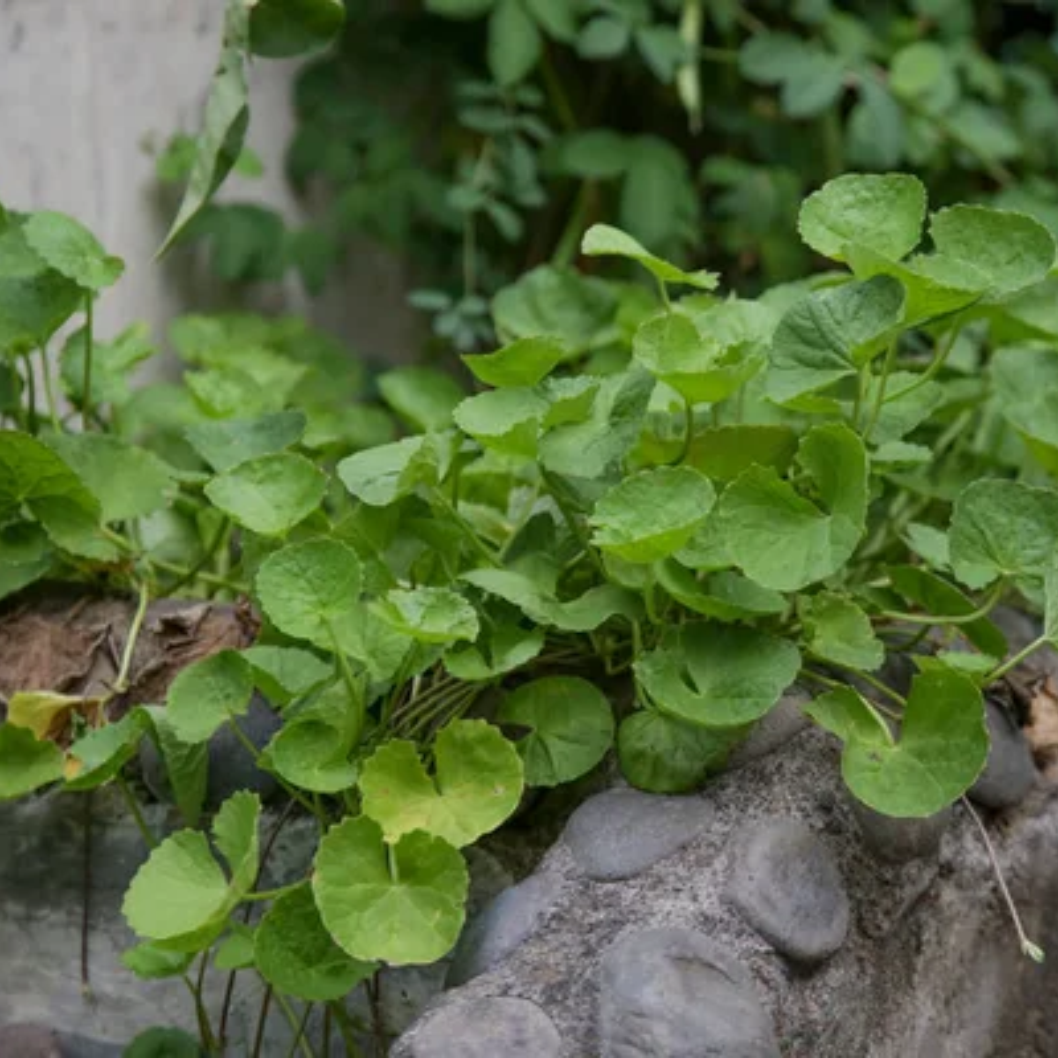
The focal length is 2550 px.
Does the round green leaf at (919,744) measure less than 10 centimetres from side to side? yep
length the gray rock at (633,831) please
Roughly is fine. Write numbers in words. five centimetres
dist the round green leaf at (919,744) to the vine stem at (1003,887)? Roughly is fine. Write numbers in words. six centimetres
